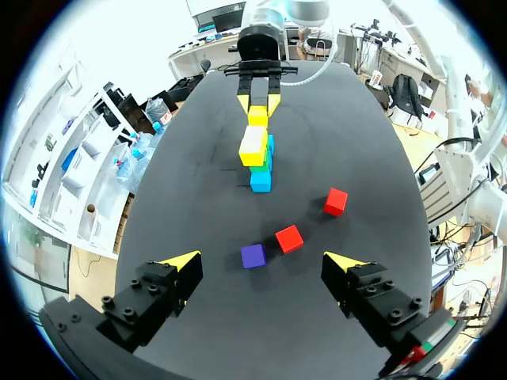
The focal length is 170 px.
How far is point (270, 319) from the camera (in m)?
0.197
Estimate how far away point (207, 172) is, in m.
0.339
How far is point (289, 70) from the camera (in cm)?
24.0
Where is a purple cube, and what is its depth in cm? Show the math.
Pixel: (252, 256)
Edges: (241, 258), (265, 253)
Size in the image = √((265 - 241)² + (258 - 253)²) = 25 px
Physical size ≈ 3.3 cm
Depth = focal length × physical size / size in the image = 170 × 3.3 / 25 = 22.4 cm
